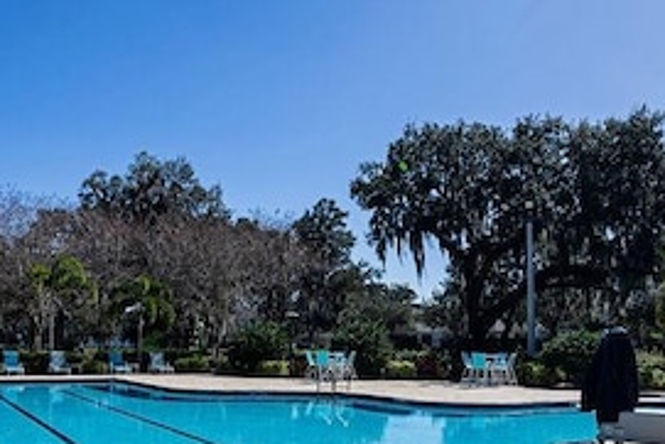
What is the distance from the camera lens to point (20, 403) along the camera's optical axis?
1712cm

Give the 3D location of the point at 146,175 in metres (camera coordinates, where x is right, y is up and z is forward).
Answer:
(-10.53, 2.44, 41.48)

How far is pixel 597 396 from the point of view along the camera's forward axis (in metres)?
9.16

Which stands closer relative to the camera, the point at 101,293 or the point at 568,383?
the point at 568,383

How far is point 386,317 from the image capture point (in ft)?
141

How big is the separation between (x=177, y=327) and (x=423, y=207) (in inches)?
510

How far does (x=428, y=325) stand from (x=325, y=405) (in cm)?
3482

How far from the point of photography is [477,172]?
29.9 meters

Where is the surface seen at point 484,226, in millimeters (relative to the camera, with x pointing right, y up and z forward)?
(5979, -358, 29881)

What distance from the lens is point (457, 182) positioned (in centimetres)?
2999

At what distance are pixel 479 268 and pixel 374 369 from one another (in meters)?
8.94

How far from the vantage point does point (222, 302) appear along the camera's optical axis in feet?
94.6

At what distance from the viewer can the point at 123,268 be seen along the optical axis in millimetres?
29582

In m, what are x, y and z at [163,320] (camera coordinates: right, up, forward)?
(-6.20, -3.65, 26.29)

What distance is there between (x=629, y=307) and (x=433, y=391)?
1318 centimetres

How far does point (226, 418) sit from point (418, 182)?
57.4 ft

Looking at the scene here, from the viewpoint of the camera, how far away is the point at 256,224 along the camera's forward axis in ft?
117

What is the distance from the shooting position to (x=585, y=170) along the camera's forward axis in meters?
28.0

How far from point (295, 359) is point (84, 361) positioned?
24.6 feet
